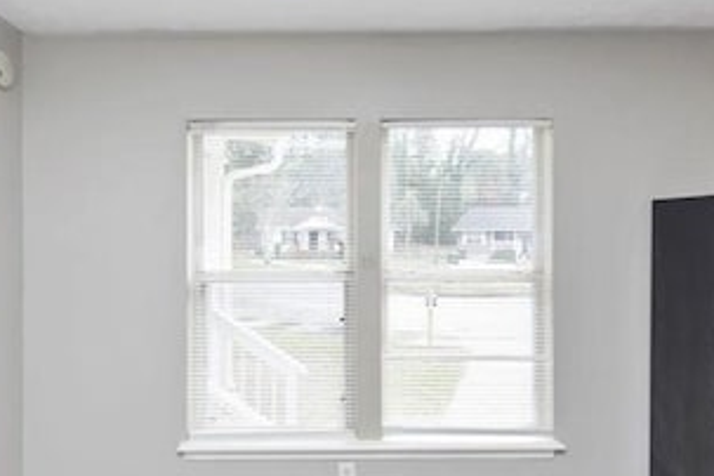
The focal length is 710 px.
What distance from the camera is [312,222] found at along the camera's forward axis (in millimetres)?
3222

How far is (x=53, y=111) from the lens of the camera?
3095 millimetres

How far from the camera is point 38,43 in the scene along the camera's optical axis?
121 inches

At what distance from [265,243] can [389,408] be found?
0.95 metres

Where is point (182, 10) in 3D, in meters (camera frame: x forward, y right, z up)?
(2.78, -0.70, 0.90)

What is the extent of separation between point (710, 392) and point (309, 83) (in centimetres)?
205

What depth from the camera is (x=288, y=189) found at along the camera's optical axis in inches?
127

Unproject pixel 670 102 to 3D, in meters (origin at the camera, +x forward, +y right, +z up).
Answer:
(3.26, 1.38, 0.60)

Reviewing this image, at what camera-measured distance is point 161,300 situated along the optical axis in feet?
10.3

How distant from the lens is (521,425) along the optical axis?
10.8ft

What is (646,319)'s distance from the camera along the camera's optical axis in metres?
3.27

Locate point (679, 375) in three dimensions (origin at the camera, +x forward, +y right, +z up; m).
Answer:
(3.03, 1.32, -0.57)

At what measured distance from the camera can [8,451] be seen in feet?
9.70

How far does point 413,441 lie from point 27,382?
1767mm

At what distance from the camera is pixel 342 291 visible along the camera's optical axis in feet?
10.6

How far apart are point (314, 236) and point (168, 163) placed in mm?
734

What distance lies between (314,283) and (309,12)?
1171mm

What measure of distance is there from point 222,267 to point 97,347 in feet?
2.19
